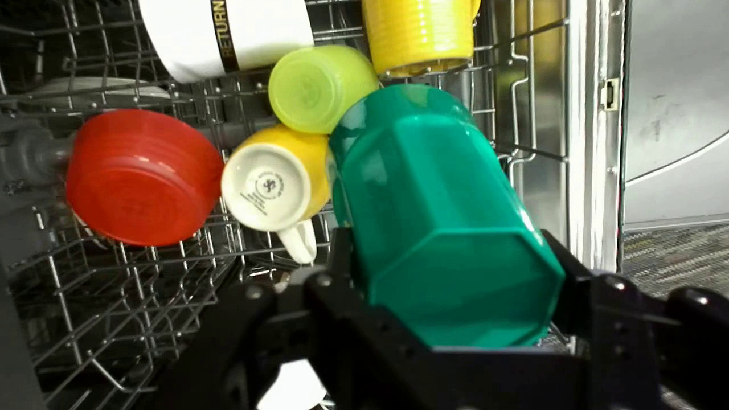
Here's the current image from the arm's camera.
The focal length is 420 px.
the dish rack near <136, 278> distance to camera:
17.5 inches
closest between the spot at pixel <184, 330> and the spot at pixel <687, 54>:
the spot at pixel <184, 330>
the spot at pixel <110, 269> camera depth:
17.2 inches
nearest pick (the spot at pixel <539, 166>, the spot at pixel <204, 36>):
the spot at pixel <204, 36>
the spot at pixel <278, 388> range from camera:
14.5 inches
